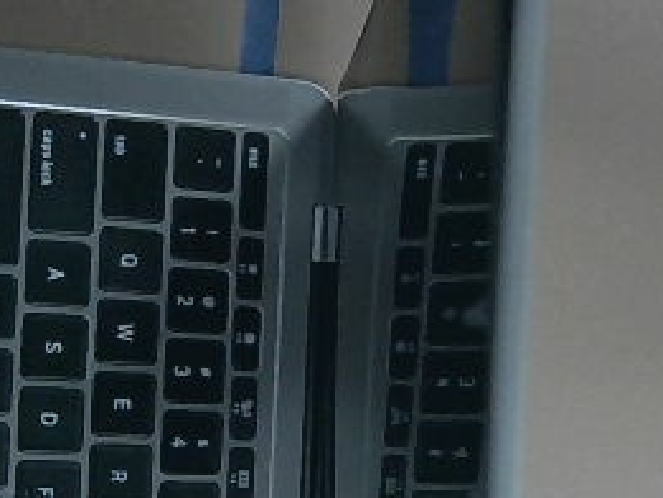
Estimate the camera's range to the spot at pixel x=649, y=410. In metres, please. 0.361m
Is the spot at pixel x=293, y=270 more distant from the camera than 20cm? Yes
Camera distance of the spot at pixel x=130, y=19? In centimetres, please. 32.7cm
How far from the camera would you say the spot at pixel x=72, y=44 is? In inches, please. 12.7in
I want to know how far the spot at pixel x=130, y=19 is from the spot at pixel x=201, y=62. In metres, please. 0.022m
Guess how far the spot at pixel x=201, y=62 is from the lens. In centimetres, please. 33.2cm
